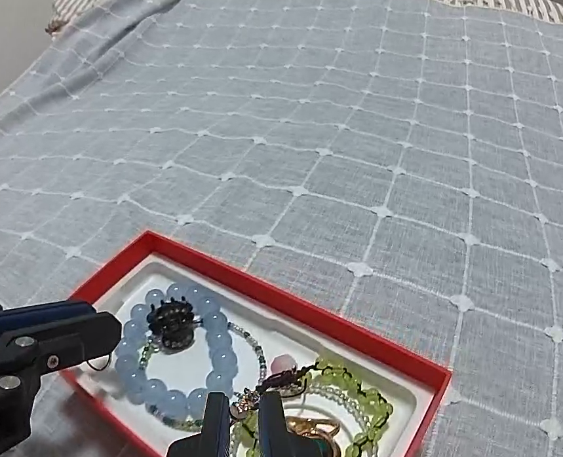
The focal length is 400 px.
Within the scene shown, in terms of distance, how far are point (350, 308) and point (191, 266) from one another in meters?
0.10

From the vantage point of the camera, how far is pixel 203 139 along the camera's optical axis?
440 mm

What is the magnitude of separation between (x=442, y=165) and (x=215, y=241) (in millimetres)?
240

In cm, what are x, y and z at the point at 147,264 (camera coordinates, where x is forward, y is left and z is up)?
(22.2, 7.7, -2.0)

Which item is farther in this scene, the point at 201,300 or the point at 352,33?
the point at 352,33

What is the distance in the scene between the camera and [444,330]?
0.23m

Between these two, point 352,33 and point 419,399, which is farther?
point 352,33

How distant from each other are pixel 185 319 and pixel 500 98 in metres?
0.54

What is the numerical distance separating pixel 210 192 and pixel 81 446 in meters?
0.23

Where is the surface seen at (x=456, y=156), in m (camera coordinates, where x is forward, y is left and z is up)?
(0.399, -0.187, 0.083)

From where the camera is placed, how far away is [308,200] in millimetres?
332

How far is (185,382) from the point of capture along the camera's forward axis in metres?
0.17

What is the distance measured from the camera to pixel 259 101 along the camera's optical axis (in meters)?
0.53

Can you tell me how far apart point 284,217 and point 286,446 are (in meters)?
0.24

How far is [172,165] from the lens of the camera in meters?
0.40

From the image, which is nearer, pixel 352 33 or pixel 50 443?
pixel 50 443

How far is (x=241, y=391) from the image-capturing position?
6.41 inches

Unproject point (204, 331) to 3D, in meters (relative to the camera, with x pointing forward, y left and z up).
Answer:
(0.192, 0.038, -0.051)

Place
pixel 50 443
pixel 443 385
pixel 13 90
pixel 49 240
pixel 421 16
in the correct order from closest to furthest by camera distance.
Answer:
pixel 443 385 < pixel 50 443 < pixel 49 240 < pixel 421 16 < pixel 13 90

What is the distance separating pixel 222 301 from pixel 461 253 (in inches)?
7.21

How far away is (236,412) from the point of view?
0.493ft

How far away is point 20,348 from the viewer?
0.10 m

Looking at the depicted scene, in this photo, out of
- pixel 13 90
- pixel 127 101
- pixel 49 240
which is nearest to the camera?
pixel 49 240
